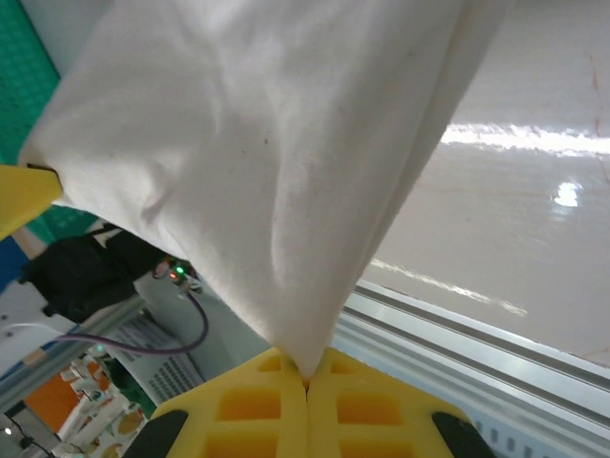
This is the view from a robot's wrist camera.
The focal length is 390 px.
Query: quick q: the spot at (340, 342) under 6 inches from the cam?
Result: No.
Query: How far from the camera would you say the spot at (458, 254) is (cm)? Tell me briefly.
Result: The camera is separated from the spot at (458, 254) by 21 centimeters.
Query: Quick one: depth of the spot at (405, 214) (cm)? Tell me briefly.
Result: From the lens, the spot at (405, 214) is about 22 centimeters away.
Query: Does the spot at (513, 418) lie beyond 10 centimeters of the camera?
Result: Yes.
